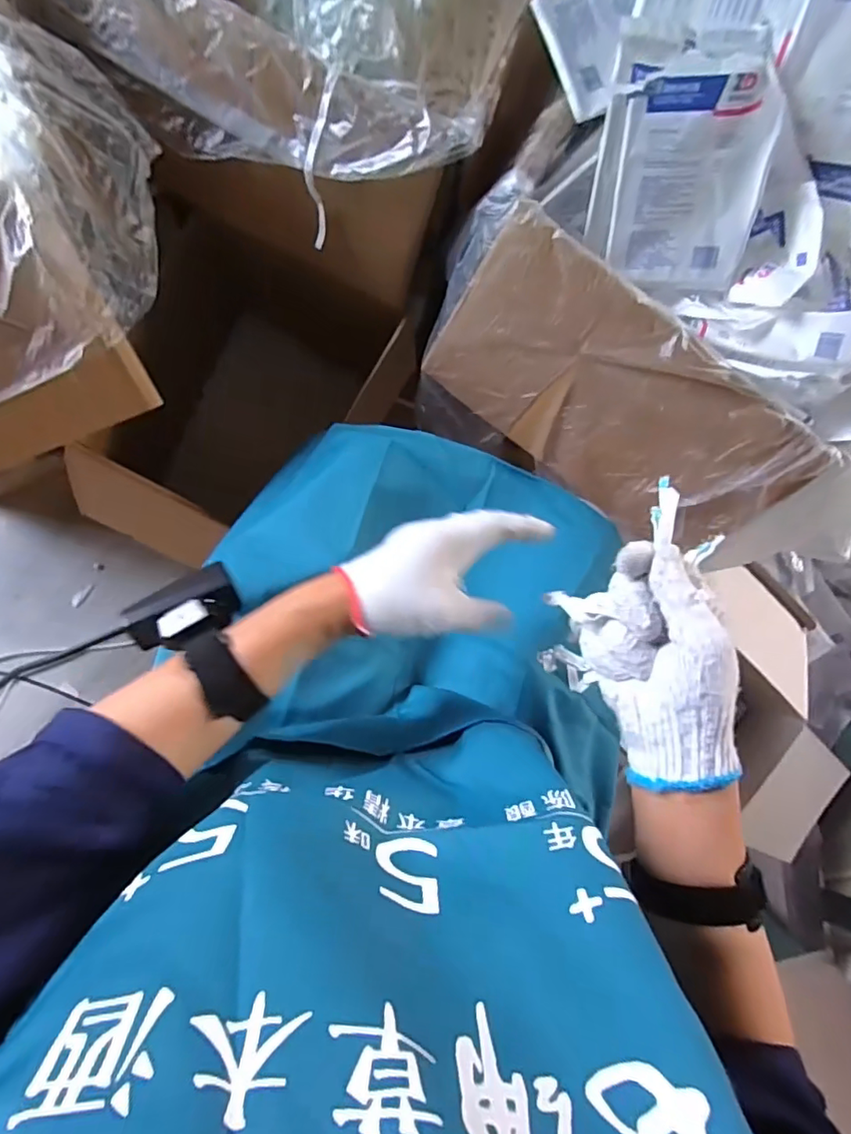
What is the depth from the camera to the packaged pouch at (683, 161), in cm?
50.2
